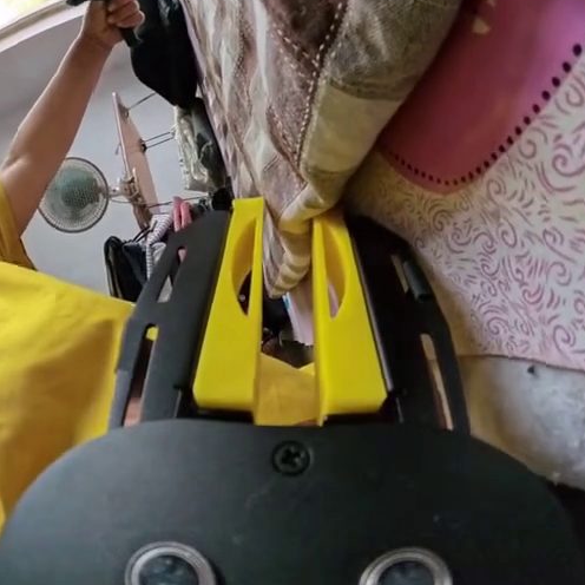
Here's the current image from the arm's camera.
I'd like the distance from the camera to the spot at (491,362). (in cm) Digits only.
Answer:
10.0
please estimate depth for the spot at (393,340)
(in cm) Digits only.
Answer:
7.7
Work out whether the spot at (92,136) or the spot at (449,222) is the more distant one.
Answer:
spot at (92,136)
